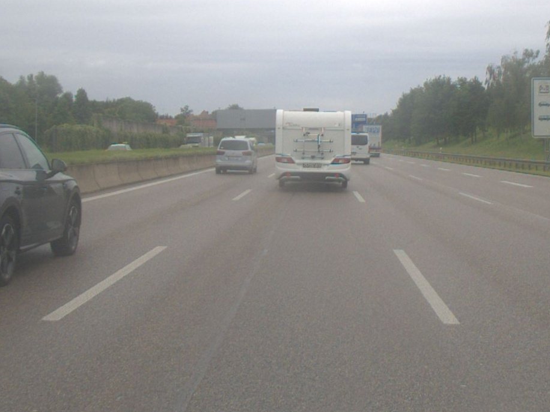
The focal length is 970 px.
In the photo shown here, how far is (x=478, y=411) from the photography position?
566 cm

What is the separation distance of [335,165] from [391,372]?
23.4 metres

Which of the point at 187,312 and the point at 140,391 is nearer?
the point at 140,391

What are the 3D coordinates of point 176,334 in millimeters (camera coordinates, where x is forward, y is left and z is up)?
(7875, 778, -969)

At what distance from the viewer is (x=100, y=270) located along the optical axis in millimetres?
11786

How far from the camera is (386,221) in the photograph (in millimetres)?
19231

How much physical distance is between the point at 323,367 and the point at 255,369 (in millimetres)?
473

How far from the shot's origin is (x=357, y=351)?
735 cm

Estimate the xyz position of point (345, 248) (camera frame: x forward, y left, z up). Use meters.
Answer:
(14.34, -1.04, -0.59)

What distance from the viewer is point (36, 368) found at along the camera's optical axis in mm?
6824

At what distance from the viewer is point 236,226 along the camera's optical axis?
17991 mm

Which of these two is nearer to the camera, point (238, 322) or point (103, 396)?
point (103, 396)

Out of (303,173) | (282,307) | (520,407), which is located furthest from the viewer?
(303,173)

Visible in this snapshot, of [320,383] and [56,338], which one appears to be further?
[56,338]

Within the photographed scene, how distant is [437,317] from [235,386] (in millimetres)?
2950

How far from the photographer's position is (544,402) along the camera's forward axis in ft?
19.2

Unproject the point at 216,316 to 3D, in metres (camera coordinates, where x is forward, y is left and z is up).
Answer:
(8.70, 0.52, -0.93)

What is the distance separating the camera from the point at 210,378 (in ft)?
21.3

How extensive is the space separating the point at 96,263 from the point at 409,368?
258 inches

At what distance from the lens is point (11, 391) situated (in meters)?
6.15

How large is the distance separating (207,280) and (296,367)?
4549 mm

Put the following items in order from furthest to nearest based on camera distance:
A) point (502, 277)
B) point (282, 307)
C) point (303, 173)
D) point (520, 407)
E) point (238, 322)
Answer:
point (303, 173), point (502, 277), point (282, 307), point (238, 322), point (520, 407)

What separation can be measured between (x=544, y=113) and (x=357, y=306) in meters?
53.9
